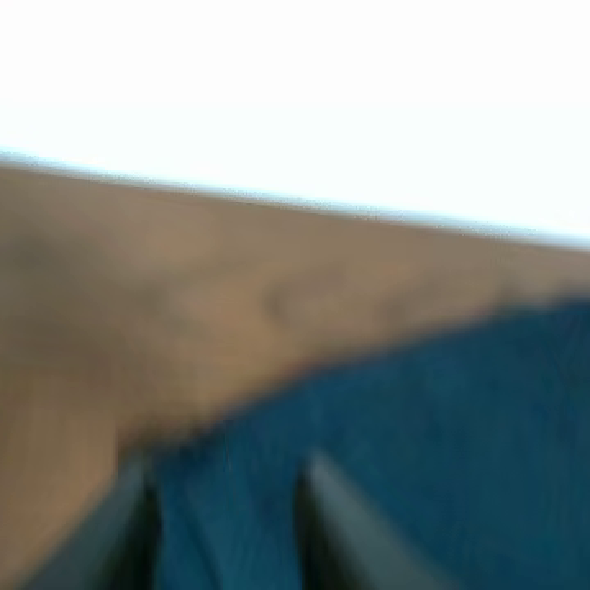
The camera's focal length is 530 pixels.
measured depth of the blue cloth at pixel x=523, y=458: 40.0 cm
fingertip-to-blue cloth at pixel x=523, y=458 lateral offset: 22.5 cm right
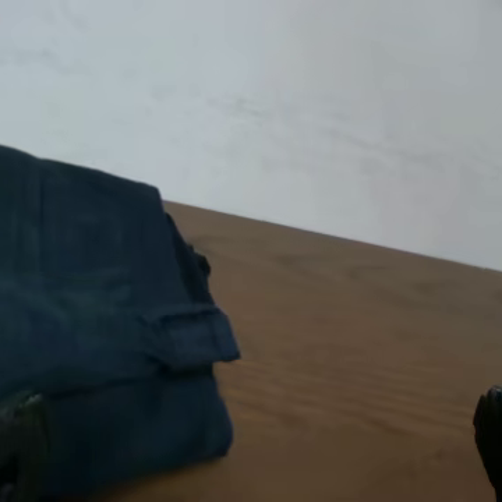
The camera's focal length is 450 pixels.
measured depth of the navy garment at pixel x=13, y=272: 26.1 cm
fingertip-to-navy garment at pixel x=13, y=272 lateral offset: 14.6 cm left
